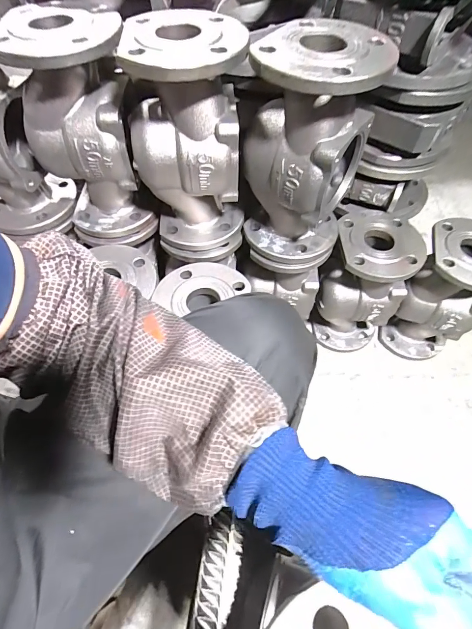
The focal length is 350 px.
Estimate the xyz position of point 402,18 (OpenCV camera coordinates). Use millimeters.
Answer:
(203, -361, 418)

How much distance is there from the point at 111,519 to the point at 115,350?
157mm

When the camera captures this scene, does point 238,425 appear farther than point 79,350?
No

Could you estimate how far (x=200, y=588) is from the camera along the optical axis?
1.305ft

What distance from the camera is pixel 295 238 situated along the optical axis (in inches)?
22.17

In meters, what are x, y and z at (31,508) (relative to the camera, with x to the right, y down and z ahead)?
(-0.157, 0.149, 0.266)

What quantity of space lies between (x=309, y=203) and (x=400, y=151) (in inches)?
7.14

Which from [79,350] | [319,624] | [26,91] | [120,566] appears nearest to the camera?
[319,624]

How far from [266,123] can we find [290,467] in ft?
1.36

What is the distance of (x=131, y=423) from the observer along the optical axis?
205 mm

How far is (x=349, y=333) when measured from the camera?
778mm

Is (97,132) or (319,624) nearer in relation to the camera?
(319,624)

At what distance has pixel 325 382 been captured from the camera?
0.74m

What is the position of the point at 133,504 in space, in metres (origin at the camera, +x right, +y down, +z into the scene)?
(-0.082, 0.151, 0.275)

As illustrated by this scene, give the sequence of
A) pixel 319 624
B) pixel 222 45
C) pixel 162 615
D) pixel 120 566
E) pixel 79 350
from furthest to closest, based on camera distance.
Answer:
pixel 162 615, pixel 222 45, pixel 120 566, pixel 79 350, pixel 319 624

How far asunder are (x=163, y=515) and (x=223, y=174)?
1.326 feet

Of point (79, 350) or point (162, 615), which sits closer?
point (79, 350)

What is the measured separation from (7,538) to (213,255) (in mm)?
442

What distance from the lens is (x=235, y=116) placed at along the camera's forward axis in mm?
433

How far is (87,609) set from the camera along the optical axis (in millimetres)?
301

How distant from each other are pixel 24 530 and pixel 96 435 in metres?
0.11

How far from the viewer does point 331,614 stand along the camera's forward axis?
0.585 feet

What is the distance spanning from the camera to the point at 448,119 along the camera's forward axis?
52.8 centimetres
